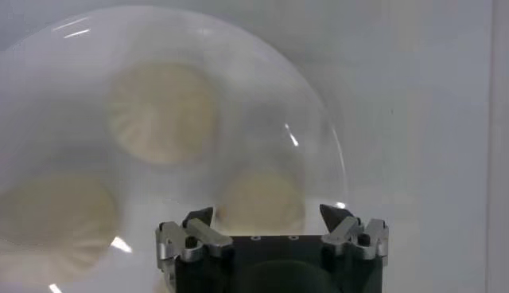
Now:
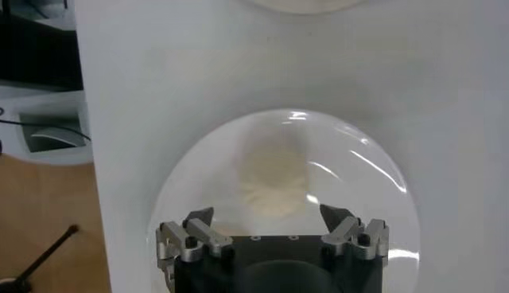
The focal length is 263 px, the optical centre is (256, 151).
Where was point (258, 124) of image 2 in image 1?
[147, 27]
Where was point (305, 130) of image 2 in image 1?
[214, 50]
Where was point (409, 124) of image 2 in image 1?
[346, 75]
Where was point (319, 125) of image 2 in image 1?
[234, 46]
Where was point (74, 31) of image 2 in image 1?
out of view
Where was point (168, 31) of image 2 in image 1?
out of view
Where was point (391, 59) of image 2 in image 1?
out of view
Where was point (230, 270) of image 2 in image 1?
on the gripper
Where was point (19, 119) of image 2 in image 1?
out of view
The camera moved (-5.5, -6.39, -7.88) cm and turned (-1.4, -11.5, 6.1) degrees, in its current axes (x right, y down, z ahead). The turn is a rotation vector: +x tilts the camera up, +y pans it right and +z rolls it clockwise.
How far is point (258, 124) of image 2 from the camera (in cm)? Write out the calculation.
Same point in image 1: (147, 27)
Lens distortion: small
Without the rotation = (147, 27) rotated by (1.4, 11.5, -6.1) degrees = (192, 36)
Disparity in y = 36 - 124 = -88 px
Pixels from centre = 36 - 151 = -115 px
Depth = (focal length × move down - pixels from centre × move ahead) / disparity = (263 × (-6.39) - (-115) × (-7.88)) / (-88) = (-1680.57 - 906.2) / (-88) = -2586.77 / (-88) = 29.4 cm
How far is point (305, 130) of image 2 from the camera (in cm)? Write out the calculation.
Same point in image 1: (214, 50)
Lens distortion: small
Without the rotation = (214, 50) rotated by (1.4, 11.5, -6.1) degrees = (256, 46)
Disparity in y = 46 - 130 = -84 px
Pixels from centre = 46 - 151 = -105 px
Depth = (focal length × move down - pixels from centre × move ahead) / disparity = (263 × (-6.39) - (-105) × (-7.88)) / (-84) = (-1680.57 - 827.4) / (-84) = -2507.97 / (-84) = 29.9 cm
